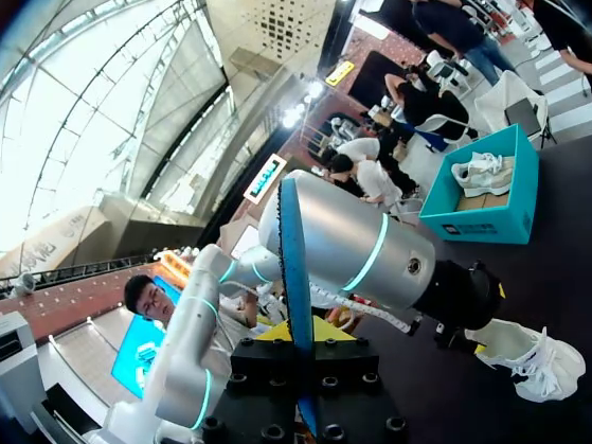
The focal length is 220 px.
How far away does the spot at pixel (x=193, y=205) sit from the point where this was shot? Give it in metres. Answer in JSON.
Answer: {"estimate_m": 6.56}
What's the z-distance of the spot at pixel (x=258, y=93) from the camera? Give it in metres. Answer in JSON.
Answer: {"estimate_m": 5.71}
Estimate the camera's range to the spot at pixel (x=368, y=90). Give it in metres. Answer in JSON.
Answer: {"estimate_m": 5.47}
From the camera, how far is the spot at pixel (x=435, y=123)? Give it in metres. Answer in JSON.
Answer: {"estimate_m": 1.57}
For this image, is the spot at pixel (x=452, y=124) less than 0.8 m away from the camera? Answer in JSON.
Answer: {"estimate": false}
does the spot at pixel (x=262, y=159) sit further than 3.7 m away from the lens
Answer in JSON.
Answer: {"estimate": true}
